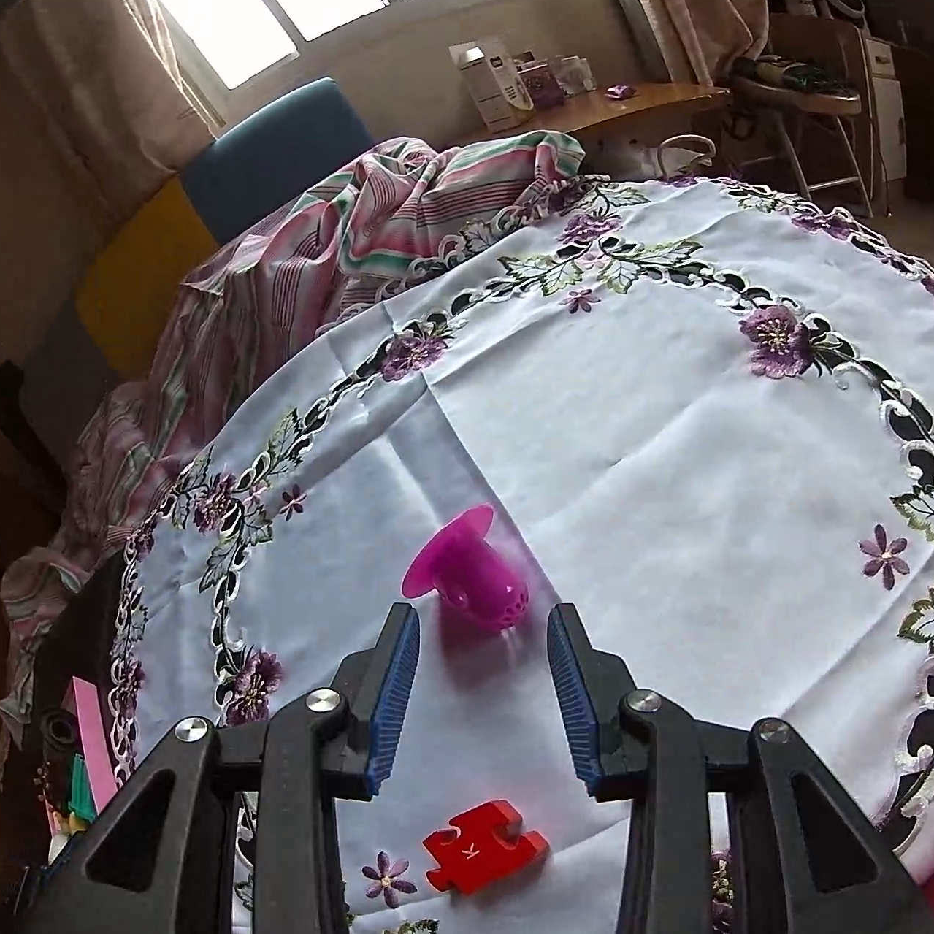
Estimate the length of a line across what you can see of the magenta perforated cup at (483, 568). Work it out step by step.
Physical size ≈ 5.0 cm
Opposite edges: (427, 541), (528, 591)
Size in the image = √((528 − 427)² + (591 − 541)²) = 113 px
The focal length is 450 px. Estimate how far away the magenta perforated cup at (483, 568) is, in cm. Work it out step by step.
Distance = focal length × physical size / size in the image = 450 × 5.0 / 113 = 19.9 cm
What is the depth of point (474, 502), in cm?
25.1
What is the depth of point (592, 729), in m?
0.073
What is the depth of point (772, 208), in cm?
29.0
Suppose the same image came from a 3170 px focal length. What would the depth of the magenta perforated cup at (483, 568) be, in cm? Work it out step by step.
Distance = focal length × physical size / size in the image = 3170 × 5.0 / 113 = 140.3 cm
